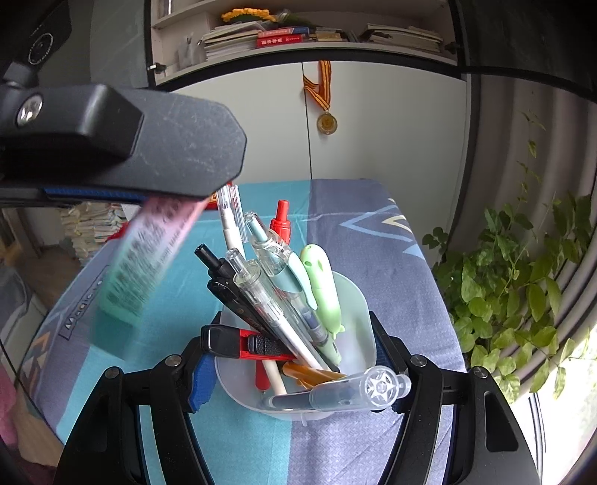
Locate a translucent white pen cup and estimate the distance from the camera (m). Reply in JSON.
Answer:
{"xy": [350, 313], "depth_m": 0.111}

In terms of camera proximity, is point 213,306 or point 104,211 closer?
point 213,306

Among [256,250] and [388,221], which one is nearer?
[256,250]

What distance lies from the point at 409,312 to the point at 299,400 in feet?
0.56

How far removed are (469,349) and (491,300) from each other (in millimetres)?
113

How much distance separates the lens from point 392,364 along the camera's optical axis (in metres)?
0.07

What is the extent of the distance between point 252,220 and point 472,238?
2.880 ft

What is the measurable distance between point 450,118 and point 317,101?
0.43 m

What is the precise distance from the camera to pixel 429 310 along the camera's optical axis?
0.20 metres

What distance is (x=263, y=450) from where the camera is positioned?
118 mm

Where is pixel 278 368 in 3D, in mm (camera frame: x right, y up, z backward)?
(-8, -54, -101)

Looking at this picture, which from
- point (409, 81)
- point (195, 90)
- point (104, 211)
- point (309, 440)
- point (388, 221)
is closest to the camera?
point (309, 440)

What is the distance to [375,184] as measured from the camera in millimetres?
452

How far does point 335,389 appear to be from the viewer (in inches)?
2.44

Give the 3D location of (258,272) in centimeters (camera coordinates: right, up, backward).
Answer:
(-1.4, -0.6, -8.4)

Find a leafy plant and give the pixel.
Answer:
[522,298]

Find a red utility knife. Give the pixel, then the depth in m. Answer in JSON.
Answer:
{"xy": [243, 343], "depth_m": 0.092}

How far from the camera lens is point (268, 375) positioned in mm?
97

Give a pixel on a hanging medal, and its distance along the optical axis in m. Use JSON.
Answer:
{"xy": [326, 123], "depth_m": 0.569}

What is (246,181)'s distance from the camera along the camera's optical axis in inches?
28.30

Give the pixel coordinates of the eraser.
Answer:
(149, 257)

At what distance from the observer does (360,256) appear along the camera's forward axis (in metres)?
0.28
